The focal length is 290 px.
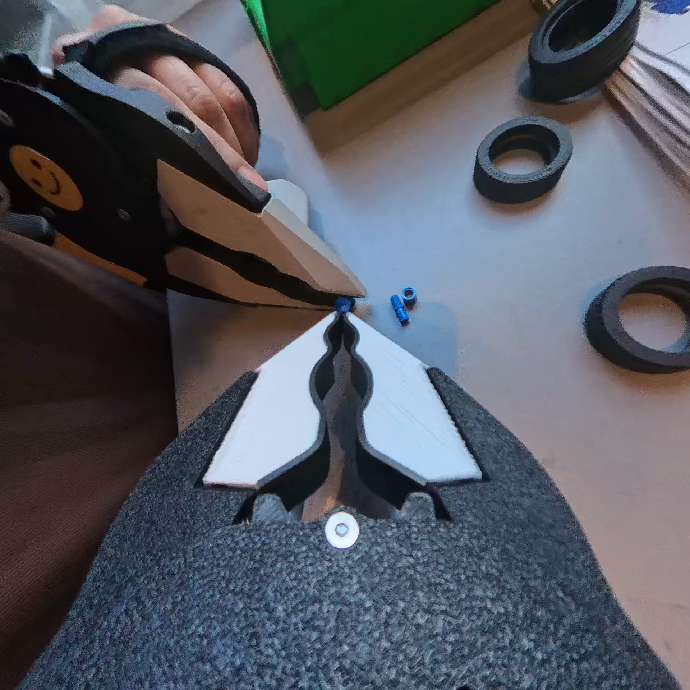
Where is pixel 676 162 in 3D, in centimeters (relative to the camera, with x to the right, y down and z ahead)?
(15.1, -8.3, 13.2)

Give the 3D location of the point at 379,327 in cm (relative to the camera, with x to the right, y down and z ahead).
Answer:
(1.9, -0.9, 16.0)

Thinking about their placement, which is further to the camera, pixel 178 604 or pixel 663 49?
pixel 663 49

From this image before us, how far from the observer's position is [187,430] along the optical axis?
0.245ft

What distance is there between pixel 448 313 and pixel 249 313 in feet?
0.400

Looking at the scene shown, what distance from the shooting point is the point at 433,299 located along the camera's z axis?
6.10 inches

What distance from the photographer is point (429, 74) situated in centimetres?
19.5

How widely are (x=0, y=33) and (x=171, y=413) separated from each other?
4.652 metres

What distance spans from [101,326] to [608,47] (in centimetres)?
30.3

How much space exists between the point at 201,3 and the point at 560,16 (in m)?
0.373

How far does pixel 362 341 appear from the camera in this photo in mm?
112

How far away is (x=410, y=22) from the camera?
184 mm

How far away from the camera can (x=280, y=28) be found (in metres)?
0.162

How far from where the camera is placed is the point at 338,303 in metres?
0.155

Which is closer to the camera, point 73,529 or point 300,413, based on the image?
point 300,413

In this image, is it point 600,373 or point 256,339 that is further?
point 256,339

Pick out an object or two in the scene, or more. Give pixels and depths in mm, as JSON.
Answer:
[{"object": "loose blue pin", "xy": [399, 309], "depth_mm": 153}, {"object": "table", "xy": [522, 381], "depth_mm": 133}]

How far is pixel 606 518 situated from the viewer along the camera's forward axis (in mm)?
112
